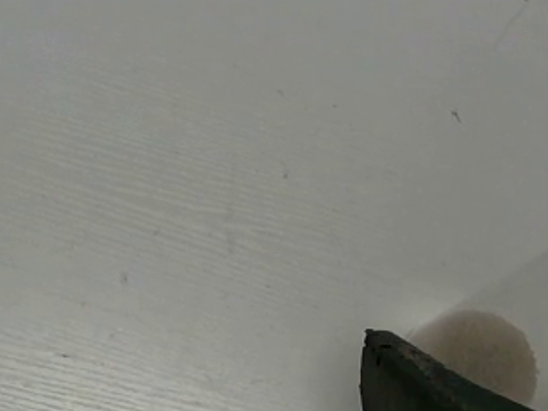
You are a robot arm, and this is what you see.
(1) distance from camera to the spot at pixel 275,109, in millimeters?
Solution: About 445 millimeters from the camera.
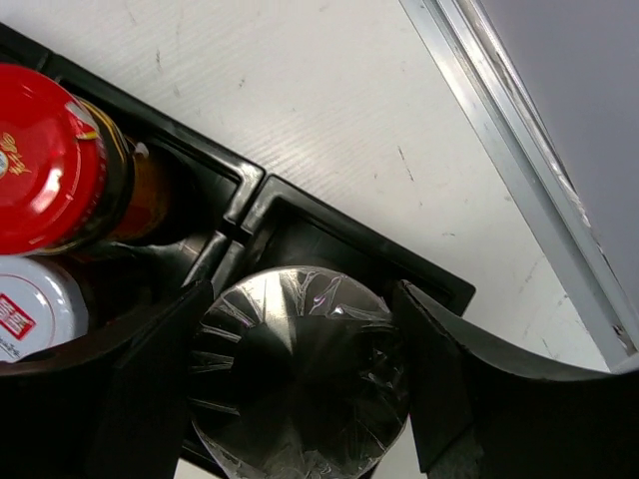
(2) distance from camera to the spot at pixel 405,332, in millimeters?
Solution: About 131 millimeters from the camera.
